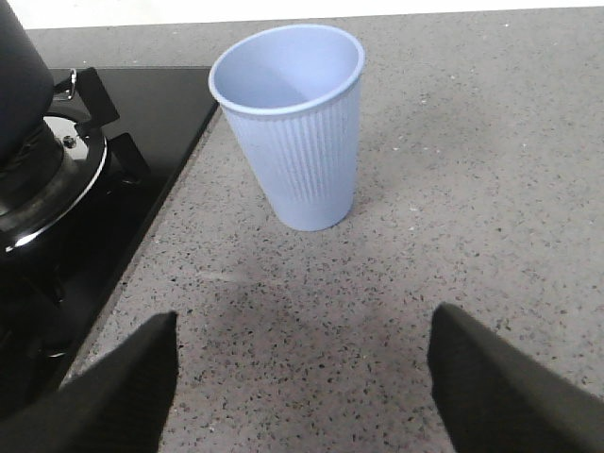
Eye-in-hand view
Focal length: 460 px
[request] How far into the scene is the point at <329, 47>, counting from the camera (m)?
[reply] I'd estimate 0.26 m.
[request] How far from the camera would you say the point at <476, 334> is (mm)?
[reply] The camera is 95 mm from the point at <476, 334>.
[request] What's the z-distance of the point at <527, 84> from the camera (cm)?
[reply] The depth is 37 cm.
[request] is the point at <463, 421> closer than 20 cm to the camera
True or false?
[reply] true
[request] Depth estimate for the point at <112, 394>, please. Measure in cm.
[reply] Around 8 cm.
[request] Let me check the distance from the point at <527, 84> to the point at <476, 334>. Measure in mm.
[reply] Approximately 340 mm.
